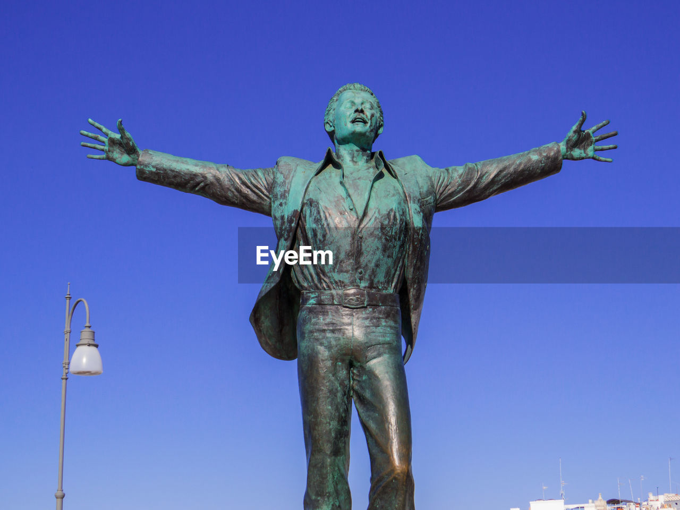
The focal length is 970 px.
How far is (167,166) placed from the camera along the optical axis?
9.01 metres

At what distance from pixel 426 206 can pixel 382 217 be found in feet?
1.70

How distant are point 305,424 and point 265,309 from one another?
3.69 ft

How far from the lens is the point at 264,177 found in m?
9.05

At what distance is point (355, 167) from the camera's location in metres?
8.95

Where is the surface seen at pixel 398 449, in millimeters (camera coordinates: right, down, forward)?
(478, 1595, 7977)

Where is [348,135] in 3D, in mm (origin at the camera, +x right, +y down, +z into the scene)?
(76, -1105, 8992)

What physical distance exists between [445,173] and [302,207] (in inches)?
55.8

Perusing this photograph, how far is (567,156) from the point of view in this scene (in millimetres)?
9297

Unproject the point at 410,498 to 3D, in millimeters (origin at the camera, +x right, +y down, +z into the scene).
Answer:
(587, 2015, 8031)

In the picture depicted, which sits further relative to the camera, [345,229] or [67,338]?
[67,338]

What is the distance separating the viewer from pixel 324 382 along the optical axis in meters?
8.32

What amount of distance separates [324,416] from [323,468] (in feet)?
1.44

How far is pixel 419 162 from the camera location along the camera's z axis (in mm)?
9156

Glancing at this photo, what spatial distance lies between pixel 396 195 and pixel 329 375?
5.68ft

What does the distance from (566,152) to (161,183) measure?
385 centimetres

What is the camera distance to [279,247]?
8.77 meters

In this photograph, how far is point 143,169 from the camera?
29.7 feet

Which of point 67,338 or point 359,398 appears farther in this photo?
point 67,338

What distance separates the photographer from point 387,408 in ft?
26.5
